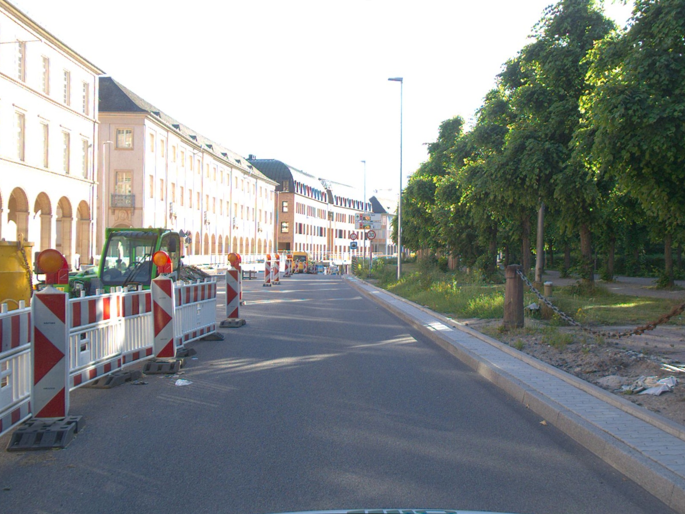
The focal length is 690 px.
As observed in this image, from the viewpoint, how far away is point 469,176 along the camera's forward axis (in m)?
30.4

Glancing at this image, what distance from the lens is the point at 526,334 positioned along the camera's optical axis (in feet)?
36.3

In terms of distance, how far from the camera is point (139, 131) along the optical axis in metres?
61.9

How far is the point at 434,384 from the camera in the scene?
8.24m

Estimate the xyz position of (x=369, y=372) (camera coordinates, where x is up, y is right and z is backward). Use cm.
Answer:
(-145, 36, -915)

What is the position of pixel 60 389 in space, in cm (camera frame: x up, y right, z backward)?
(-107, -238, -594)

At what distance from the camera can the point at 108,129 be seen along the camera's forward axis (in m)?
61.8

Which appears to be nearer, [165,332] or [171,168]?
[165,332]

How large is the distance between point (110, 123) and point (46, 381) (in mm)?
59958

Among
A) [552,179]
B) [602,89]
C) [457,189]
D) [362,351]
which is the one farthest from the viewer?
[457,189]

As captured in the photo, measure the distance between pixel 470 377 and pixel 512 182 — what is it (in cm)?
1556

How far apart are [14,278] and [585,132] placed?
1526 cm

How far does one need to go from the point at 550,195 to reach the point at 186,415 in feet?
65.9

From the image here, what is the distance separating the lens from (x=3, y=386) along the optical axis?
5467 mm

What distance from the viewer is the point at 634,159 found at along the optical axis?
54.6 ft

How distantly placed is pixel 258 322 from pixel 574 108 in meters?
12.6

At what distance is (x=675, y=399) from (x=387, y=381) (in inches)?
131

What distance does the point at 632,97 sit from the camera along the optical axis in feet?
50.9

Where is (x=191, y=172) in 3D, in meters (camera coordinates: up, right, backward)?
(9.02, -16.94, -77.96)

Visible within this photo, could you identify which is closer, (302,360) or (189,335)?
(302,360)

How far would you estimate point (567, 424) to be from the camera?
20.1ft

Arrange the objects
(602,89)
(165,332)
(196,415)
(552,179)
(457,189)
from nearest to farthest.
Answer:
1. (196,415)
2. (165,332)
3. (602,89)
4. (552,179)
5. (457,189)

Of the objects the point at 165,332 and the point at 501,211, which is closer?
the point at 165,332
